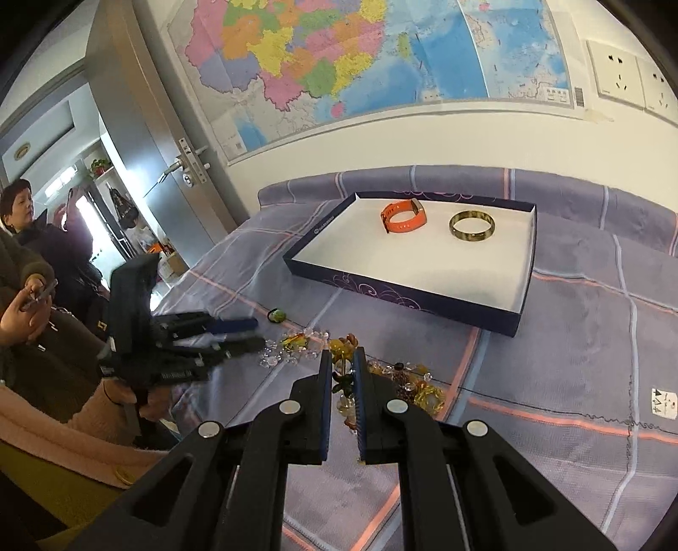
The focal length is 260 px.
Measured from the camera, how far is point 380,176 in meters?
0.447

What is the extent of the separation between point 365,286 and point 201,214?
76.8 cm

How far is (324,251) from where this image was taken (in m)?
0.374

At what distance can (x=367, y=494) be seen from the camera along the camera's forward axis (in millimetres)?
140

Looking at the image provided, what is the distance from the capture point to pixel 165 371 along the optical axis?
169mm

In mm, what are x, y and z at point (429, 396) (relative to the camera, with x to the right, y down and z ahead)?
(67, 78, 176)

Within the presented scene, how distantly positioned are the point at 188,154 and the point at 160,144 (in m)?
0.155

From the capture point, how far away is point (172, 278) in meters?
2.715

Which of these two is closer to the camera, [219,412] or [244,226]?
[219,412]

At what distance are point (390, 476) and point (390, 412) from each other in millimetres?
119

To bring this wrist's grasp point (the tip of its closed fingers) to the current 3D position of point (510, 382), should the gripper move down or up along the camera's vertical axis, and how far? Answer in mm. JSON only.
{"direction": "down", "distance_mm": 31}

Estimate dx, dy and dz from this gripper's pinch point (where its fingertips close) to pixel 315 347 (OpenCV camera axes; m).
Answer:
(-0.026, 0.018, 0.128)

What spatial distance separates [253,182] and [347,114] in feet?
1.429

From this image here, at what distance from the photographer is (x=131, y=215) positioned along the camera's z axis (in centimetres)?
253.4

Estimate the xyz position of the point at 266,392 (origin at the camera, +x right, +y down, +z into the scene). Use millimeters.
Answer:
(-73, 97, 235)

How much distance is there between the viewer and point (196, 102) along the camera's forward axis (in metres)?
0.573

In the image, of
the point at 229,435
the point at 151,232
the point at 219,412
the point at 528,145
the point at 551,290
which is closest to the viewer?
the point at 229,435

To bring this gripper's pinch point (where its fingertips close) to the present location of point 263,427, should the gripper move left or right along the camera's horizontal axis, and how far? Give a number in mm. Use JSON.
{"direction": "left", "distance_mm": 22}

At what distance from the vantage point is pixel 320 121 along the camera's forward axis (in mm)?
443

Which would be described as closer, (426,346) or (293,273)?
(426,346)

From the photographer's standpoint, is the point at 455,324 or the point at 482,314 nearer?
the point at 482,314

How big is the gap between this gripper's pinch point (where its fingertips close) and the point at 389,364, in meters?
0.098

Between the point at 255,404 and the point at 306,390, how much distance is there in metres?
0.176

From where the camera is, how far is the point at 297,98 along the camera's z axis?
1.390 ft

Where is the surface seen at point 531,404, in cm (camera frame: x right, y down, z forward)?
(13.9, 8.1, 13.9)

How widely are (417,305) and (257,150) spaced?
62.7cm

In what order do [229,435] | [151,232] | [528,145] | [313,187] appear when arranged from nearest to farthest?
[229,435]
[528,145]
[313,187]
[151,232]
